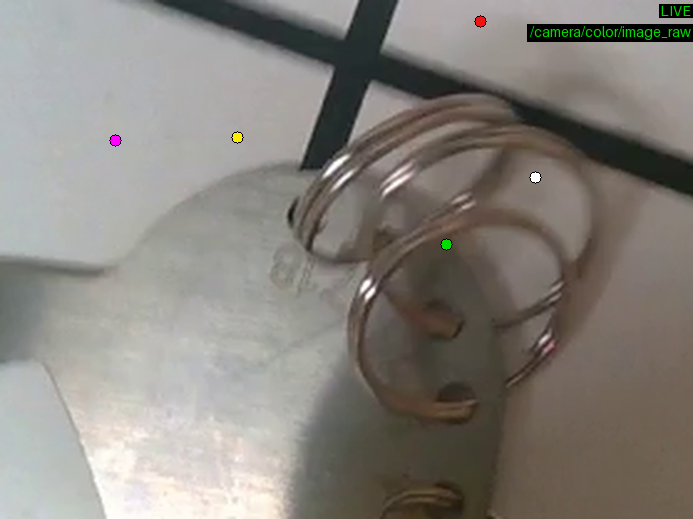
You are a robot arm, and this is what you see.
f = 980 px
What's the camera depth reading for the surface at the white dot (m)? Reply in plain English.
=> 0.099 metres, roughly.
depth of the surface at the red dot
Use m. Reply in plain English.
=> About 0.101 metres.
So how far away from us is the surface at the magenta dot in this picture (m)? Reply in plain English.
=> I'd estimate 0.110 metres.
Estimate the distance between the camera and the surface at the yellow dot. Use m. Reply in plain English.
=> Approximately 0.107 metres.
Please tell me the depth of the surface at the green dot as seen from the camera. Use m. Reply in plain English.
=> The depth is 0.101 metres.
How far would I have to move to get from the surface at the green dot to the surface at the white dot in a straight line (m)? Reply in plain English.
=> I'd say 0.011 metres.
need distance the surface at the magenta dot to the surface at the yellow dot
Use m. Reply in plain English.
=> Looks like 0.013 metres.
